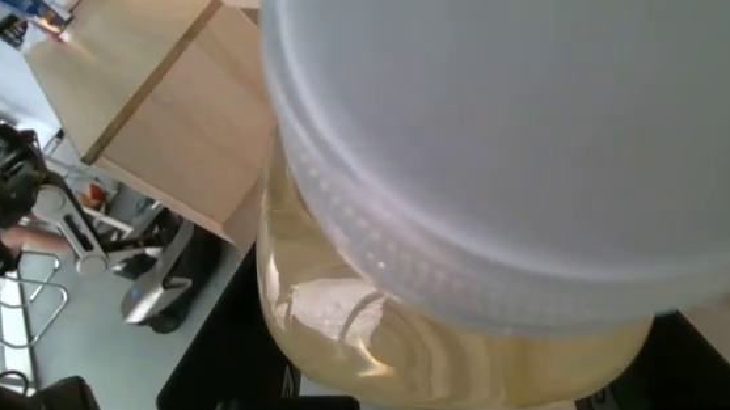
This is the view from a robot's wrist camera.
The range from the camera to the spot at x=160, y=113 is 69.3 cm.
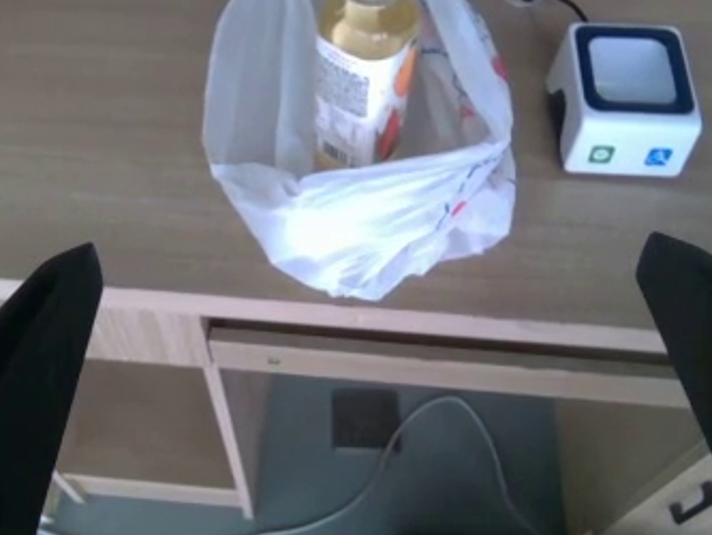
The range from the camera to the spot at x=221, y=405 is 71.2 cm.
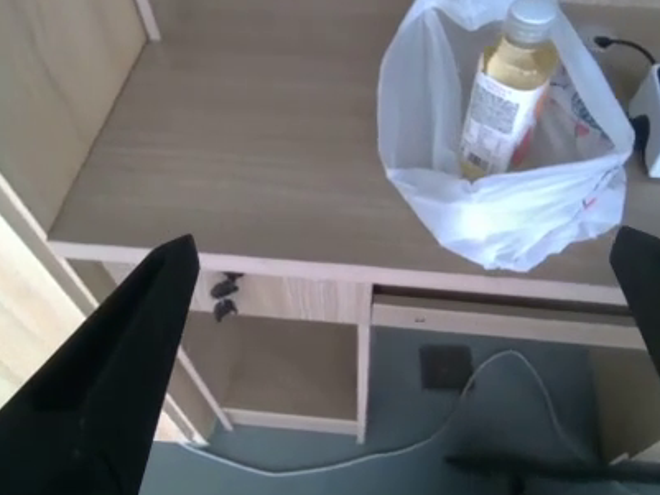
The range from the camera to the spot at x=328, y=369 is 103.6 cm.
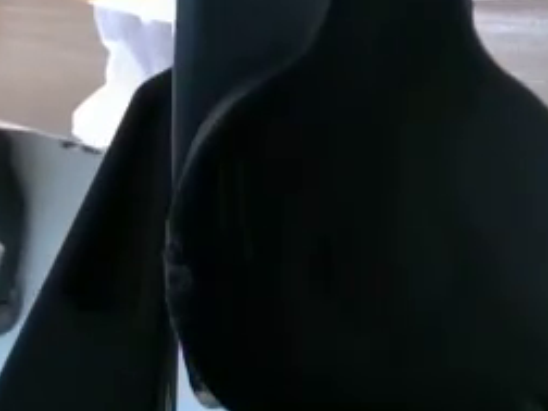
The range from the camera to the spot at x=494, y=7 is 39.7 cm.
